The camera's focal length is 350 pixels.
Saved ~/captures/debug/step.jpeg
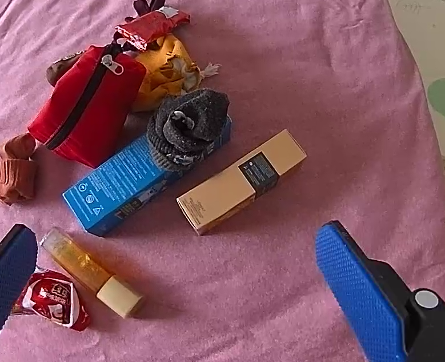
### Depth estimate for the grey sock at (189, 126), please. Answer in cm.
28.3 centimeters

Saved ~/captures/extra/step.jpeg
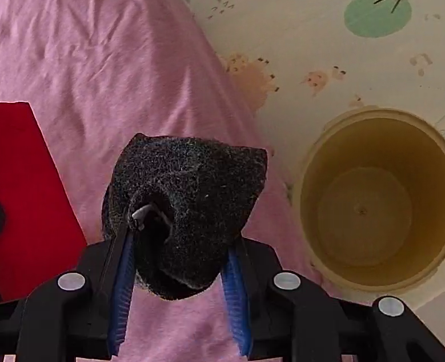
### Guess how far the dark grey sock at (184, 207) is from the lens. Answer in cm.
9.6 centimeters

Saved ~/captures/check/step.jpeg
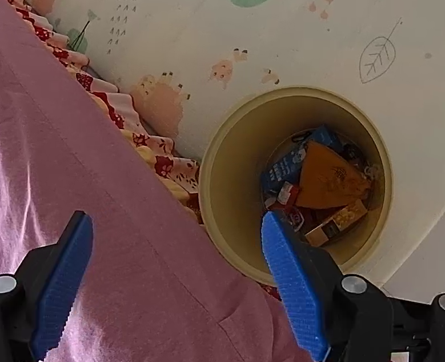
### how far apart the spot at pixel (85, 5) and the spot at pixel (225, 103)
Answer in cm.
65.1 centimeters

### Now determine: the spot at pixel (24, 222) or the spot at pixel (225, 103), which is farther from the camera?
The spot at pixel (225, 103)

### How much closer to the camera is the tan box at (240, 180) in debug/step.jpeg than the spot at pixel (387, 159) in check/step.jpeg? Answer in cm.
10.3 centimeters

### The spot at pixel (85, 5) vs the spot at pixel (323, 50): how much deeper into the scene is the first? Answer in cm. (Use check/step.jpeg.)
28.9 centimeters

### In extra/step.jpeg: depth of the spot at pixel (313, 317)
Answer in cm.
7.3 centimeters

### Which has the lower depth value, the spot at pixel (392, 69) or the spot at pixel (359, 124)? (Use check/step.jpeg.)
The spot at pixel (359, 124)

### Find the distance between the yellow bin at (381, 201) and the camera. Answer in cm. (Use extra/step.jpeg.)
72.6 centimeters

